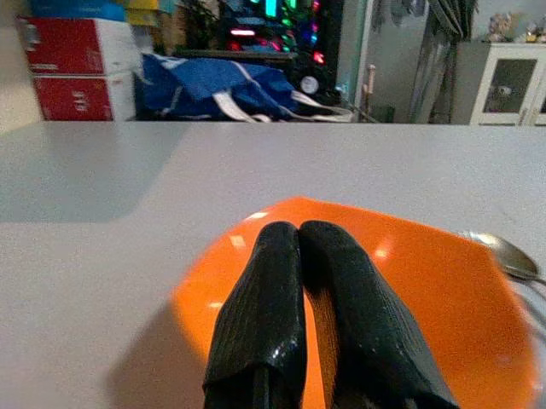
* **the blue bag @ (212, 82) depth (from camera) (millimeters):** 781
* **point (218, 320) vs point (97, 28) farther:** point (97, 28)
* **farthest of point (376, 285) and point (263, 103):** point (263, 103)
* **nearer the camera, point (171, 83) or point (309, 77):** point (171, 83)
* **sensor-to-point (112, 107) distance (millimeters):** 708
* **point (112, 107) to the blue bag @ (212, 82) dist (millimeters):** 220
